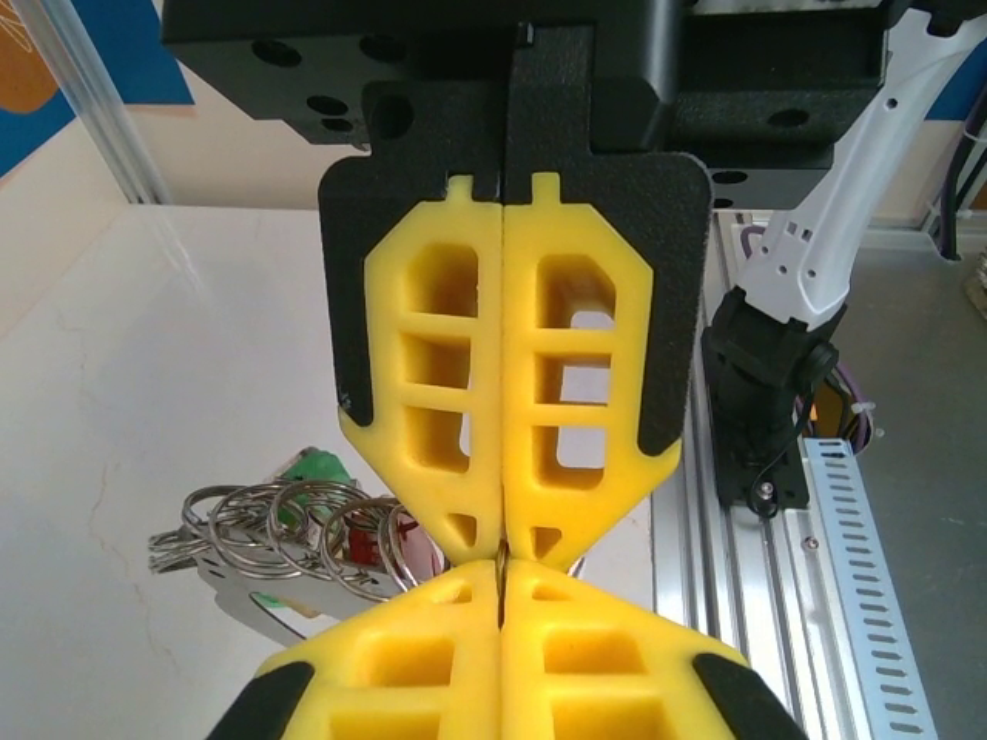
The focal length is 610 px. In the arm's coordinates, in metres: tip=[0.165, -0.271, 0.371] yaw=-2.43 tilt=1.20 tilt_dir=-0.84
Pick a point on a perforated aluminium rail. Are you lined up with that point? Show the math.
Perforated aluminium rail: at (899, 713)
Going straight down, the gripper lands: below the image
Offset right in the image ≈ 0.234 m
Offset up in the image ≈ 0.063 m
Image right, in the arm's axes = (cos(yaw), sin(yaw)) = (cos(-2.43), sin(-2.43)) = (-0.757, -0.653)
Image up, in the arm's axes = (-sin(yaw), cos(yaw)) = (0.653, -0.757)
Move = offset right × image right + offset up × image up = 0.234 × (-0.757, -0.653) + 0.063 × (0.653, -0.757) = (-0.136, -0.200) m
New position = tip + move = (0.165, -0.271) + (-0.136, -0.200) = (0.029, -0.471) m
Distance to move = √((-0.136)² + (-0.200)²) = 0.242 m
Lined up (within 0.02 m)? 0.242 ≥ 0.02, so no
